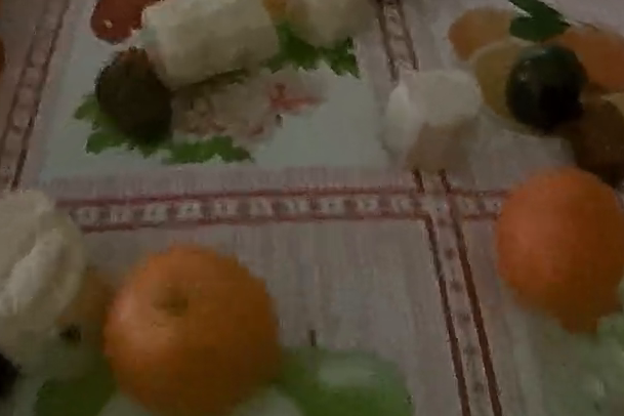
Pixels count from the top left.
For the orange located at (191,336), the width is 3.4 cm.
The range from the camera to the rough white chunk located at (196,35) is 16.3 cm.
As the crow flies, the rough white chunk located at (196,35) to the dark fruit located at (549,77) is 10.4 cm.
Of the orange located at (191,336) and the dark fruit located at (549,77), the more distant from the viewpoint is the dark fruit.
